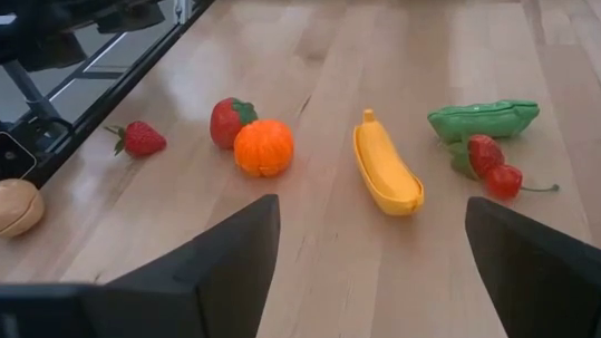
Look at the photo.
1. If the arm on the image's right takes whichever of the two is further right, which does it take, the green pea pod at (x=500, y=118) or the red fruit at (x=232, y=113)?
the green pea pod
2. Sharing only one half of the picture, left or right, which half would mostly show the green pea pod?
right
